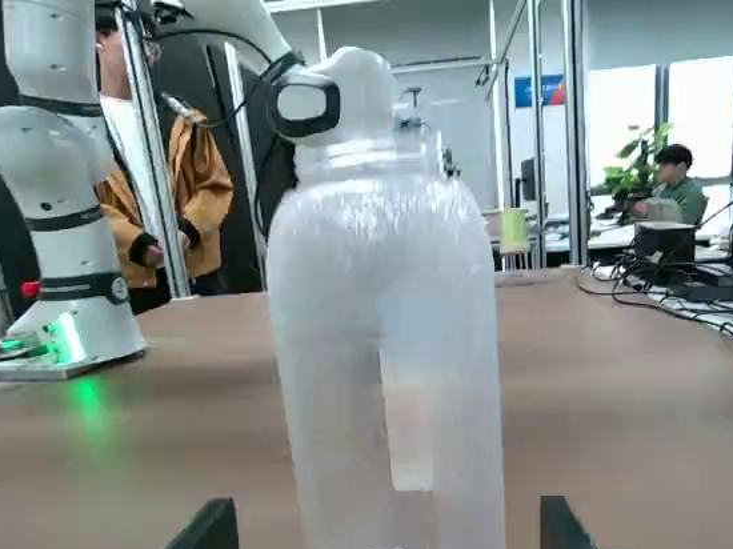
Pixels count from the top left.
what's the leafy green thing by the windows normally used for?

decorating a room

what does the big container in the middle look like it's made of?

it looks like translucent, whitish plastic.

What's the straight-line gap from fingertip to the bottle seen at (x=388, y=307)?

Approximately 2.4in.

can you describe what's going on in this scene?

a large cloudy bottle stands in front of the camera over a brown tabletop, with the tips of the gripper showing at the bottom. a white robot arm with a glowing green light at its base is mounted on the left, and someone in a tan jacket stands behind it. in the background on the right, a person sits near a plant and bright windows, with a tangle of black cables nearby.

